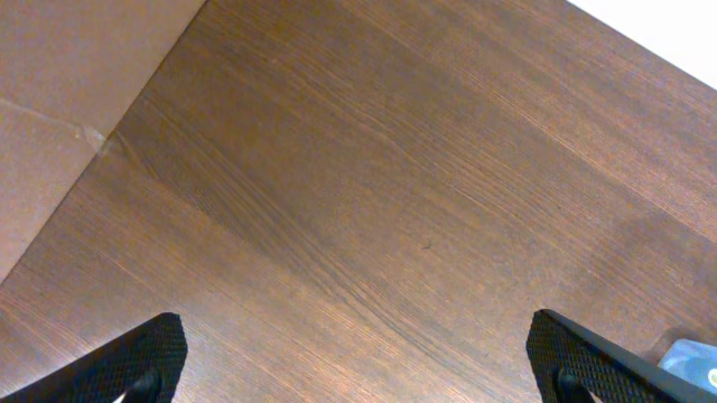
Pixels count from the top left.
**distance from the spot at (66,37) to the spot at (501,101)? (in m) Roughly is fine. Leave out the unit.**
0.50

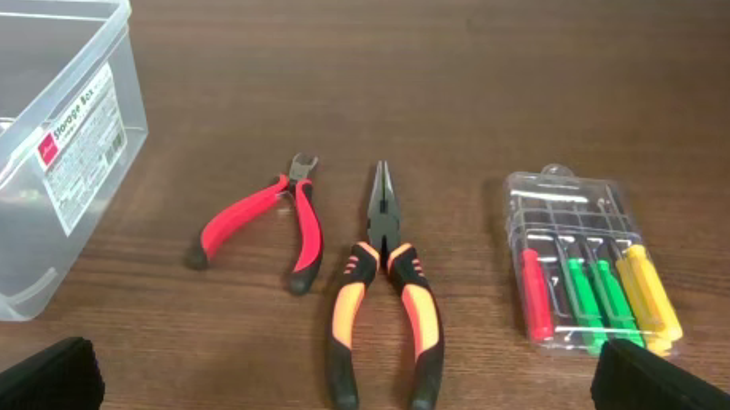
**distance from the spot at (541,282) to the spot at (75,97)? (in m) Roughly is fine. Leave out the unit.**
0.26

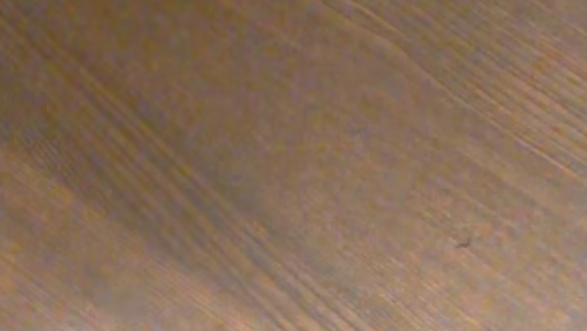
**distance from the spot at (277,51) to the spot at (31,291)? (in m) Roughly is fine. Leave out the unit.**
0.20

